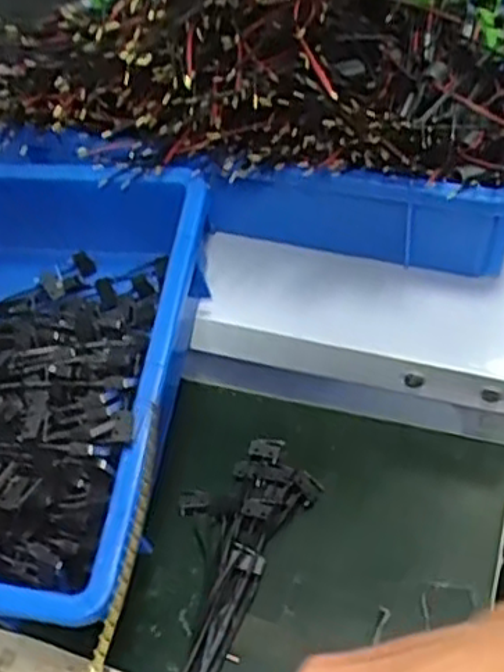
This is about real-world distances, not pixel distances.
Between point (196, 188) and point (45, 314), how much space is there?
13.6cm

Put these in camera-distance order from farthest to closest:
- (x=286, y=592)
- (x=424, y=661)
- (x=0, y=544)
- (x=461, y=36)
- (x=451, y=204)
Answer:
(x=461, y=36)
(x=451, y=204)
(x=286, y=592)
(x=0, y=544)
(x=424, y=661)

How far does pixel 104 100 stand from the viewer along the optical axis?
1.839ft

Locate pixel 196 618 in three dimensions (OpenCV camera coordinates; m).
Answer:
(-0.032, 0.161, 0.455)

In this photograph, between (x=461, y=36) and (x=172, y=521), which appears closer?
(x=172, y=521)

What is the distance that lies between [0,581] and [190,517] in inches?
5.08

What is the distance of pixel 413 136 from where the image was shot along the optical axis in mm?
486

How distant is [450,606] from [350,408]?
5.99 inches

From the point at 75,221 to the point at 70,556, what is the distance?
24.6 centimetres

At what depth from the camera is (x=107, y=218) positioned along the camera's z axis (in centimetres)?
56.3

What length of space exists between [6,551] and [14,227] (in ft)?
0.84

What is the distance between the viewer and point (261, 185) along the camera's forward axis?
554 mm

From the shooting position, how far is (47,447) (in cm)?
41.6

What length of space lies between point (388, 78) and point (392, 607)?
1.095 ft

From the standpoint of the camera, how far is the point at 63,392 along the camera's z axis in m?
0.45

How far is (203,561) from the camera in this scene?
1.568 feet

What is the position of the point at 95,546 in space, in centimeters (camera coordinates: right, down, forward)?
(-8.2, 10.9, 41.8)

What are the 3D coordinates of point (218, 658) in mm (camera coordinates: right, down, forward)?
(-18, 173, 427)

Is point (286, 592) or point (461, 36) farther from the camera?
point (461, 36)

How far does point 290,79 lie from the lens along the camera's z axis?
0.52m

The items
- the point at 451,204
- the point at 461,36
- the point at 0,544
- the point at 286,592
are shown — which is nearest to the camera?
the point at 0,544

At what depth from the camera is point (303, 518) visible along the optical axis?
19.33 inches

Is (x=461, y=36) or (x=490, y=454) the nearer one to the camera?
(x=490, y=454)
